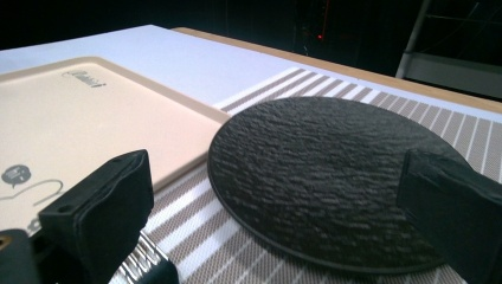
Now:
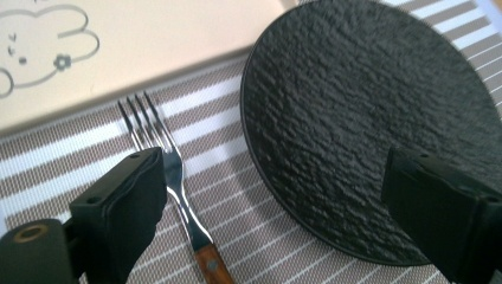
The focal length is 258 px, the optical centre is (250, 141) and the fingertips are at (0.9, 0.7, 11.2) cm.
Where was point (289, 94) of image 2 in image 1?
[253, 171]
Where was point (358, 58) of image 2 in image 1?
[296, 132]
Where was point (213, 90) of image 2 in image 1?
[188, 196]
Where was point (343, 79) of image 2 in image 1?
[293, 148]
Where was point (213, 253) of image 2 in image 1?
out of view
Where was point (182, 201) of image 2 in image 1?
out of view
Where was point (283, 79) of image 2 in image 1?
[243, 163]
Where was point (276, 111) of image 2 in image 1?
[248, 186]
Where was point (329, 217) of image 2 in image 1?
[342, 249]
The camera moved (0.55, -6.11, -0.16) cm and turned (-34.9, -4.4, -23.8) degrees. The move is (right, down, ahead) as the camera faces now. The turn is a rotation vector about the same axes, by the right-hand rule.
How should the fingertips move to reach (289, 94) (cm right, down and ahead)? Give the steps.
Same point in image 1: (253, 171)
Lens distortion: small
Without the rotation = (253, 171) rotated by (34.9, 4.4, 23.8) degrees = (297, 10)
Shift in y = 10 - 94 = -84 px
Pixels from centre = 10 - 141 = -131 px
Depth = (focal length * move down - pixels from centre * move ahead) / shift = (258 * (-6.11) - (-131) * (-0.16)) / (-84) = (-1576.38 - 20.96) / (-84) = -1597.34 / (-84) = 19.0 cm
Right of the camera = (x - centre x) * depth / focal length = (289 - 250) * 19.0 / 258 = 2.9 cm
Down from the camera = (y - centre y) * depth / focal length = (94 - 141) * 19.0 / 258 = -3.5 cm
From the fingertips = (right, down, depth) - fingertips = (2.9, -3.5, 19.0) - (0.9, 0.7, 11.2) = (2.0, -4.2, 7.8) cm
Between the fingers? no
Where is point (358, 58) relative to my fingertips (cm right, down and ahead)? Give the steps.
Same point in image 1: (296, 132)
Lens distortion: small
Without the rotation = (296, 132) rotated by (34.9, 4.4, 23.8) degrees = (367, -17)
Shift in y = -17 - 58 = -75 px
Pixels from centre = -17 - 141 = -158 px
Depth = (focal length * move down - pixels from centre * move ahead) / shift = (258 * (-6.11) - (-158) * (-0.16)) / (-75) = (-1576.38 - 25.28) / (-75) = -1601.66 / (-75) = 21.4 cm
Right of the camera = (x - centre x) * depth / focal length = (358 - 250) * 21.4 / 258 = 9.0 cm
Down from the camera = (y - centre y) * depth / focal length = (58 - 141) * 21.4 / 258 = -6.9 cm
From the fingertips = (right, down, depth) - fingertips = (9.0, -6.9, 21.4) - (0.9, 0.7, 11.2) = (8.1, -7.6, 10.2) cm
Between the fingers? no
